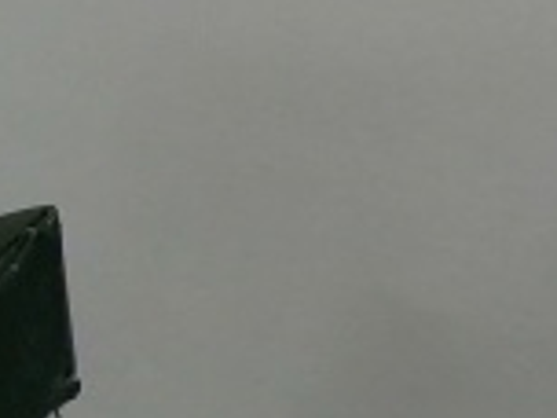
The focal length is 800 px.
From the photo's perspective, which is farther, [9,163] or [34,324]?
[9,163]

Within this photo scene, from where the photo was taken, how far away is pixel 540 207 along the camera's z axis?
171 mm

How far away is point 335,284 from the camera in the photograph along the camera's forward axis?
6.45 inches

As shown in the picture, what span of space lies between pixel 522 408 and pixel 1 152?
0.125 meters

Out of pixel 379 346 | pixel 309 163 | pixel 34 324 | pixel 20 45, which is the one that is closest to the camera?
pixel 34 324

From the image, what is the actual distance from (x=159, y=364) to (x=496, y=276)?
0.230ft

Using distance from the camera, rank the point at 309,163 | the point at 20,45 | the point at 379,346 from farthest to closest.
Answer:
the point at 20,45 > the point at 309,163 > the point at 379,346

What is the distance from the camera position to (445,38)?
19.9cm

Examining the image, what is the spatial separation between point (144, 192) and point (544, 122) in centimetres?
9.3

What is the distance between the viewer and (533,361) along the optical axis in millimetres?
153

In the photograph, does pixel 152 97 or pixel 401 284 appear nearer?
pixel 401 284

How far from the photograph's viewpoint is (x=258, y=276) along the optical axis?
165 mm

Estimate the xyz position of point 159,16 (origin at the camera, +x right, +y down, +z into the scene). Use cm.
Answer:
(-3.0, -4.9, 20.7)

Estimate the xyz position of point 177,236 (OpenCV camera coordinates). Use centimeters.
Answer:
(-2.1, 0.6, 17.1)

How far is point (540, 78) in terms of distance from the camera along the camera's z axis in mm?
190

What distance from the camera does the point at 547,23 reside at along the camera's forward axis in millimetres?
200

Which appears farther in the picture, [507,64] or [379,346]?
[507,64]

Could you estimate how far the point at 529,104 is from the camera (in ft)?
0.612

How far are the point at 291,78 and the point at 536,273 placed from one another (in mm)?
75

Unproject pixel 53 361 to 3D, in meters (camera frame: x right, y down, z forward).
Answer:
(-0.025, 0.017, 0.092)

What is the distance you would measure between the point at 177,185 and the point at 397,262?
0.169 ft

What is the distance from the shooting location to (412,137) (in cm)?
18.3

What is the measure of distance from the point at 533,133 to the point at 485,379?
0.062 m
